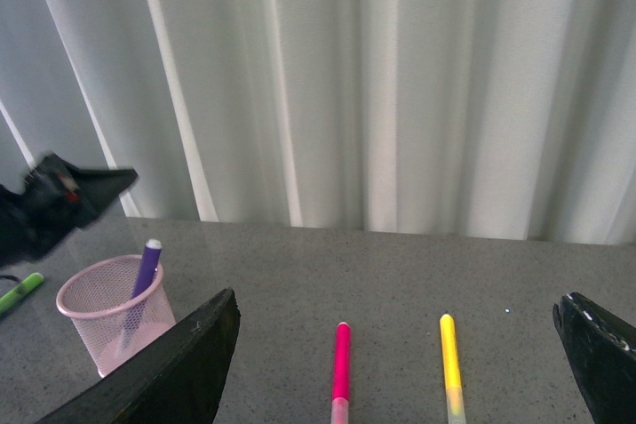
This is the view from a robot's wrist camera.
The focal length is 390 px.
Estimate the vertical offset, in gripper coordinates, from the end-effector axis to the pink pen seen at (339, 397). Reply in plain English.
The TCP, moving up or down in the end effector's frame to center on the pink pen seen at (339, 397), needs to go 0.251 meters down.
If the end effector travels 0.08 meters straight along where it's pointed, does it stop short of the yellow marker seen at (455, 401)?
Yes
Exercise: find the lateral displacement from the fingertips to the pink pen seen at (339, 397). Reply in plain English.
I'd say 0.029 meters to the left.
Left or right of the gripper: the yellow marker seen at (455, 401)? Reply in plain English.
Pretty sure it's right.
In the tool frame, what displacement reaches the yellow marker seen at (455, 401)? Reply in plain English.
You'd move 0.078 meters to the right, 0.253 meters down and 0.150 meters forward.
